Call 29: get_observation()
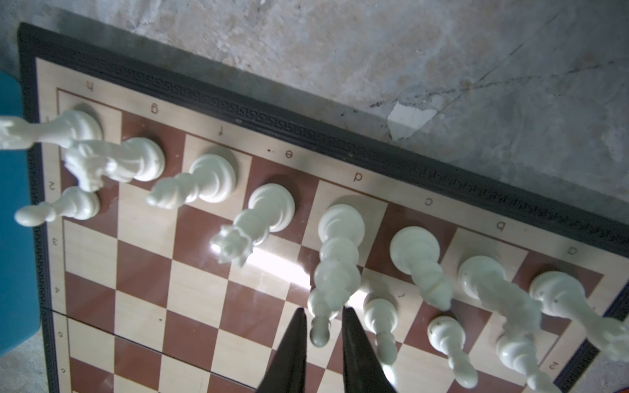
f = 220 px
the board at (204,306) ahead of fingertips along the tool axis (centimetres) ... 2.0
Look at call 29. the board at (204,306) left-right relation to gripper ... left
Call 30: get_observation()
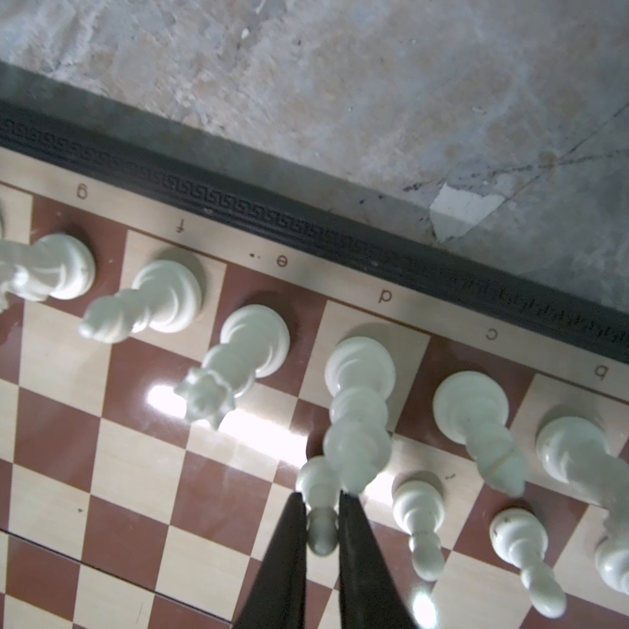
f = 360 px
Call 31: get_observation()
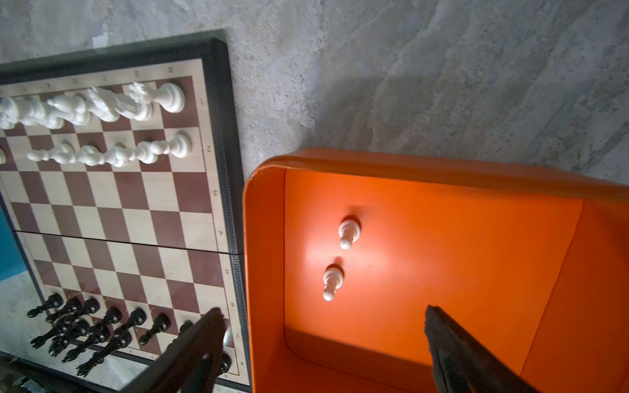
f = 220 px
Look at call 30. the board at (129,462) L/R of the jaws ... left
